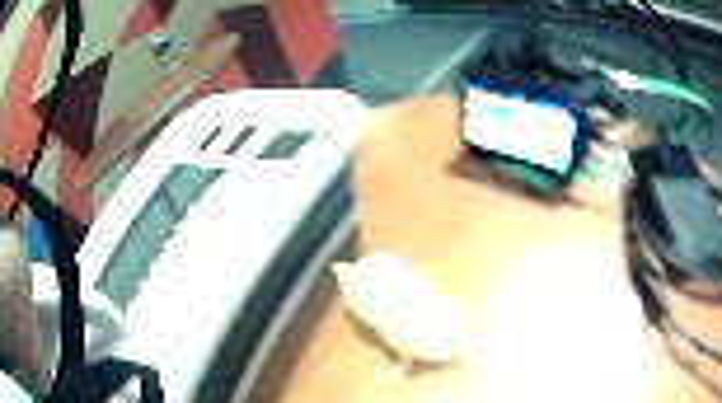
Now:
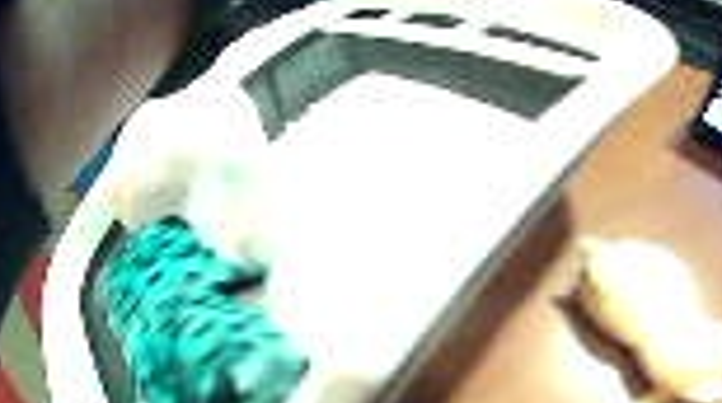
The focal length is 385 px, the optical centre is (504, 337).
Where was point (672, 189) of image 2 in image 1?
[441, 203]
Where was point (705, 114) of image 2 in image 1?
[464, 135]
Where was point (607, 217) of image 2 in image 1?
[382, 240]
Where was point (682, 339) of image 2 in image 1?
[400, 312]
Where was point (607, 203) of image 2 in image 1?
[384, 229]
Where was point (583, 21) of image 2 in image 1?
[315, 110]
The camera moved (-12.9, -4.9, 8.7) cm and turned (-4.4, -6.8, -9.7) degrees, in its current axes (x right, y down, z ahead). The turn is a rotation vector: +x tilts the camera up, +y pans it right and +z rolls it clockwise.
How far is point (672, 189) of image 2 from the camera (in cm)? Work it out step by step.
Same point in image 1: (441, 203)
Lens distortion: too large to triangulate
Depth: about 27.0 cm
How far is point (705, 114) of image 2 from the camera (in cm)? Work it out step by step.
Same point in image 1: (464, 135)
Lens distortion: too large to triangulate
Depth: about 25.1 cm
